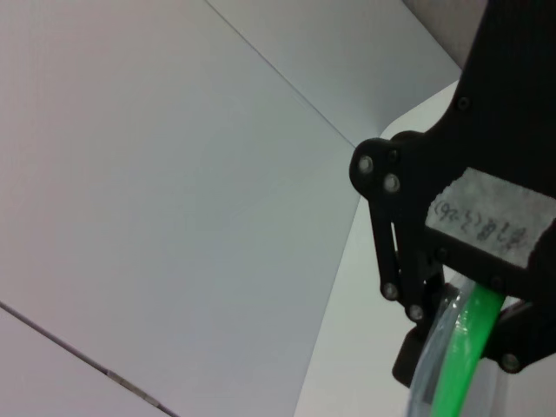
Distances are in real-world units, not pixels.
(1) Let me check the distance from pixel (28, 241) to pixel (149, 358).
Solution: 13.4 centimetres
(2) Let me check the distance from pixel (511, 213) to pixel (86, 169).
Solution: 39.8 centimetres
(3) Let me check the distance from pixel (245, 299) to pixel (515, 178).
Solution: 42.5 centimetres
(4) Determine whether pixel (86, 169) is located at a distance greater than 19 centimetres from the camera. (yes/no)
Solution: yes
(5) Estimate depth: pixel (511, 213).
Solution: 10.6 centimetres
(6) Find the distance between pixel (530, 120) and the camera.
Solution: 9.9 centimetres
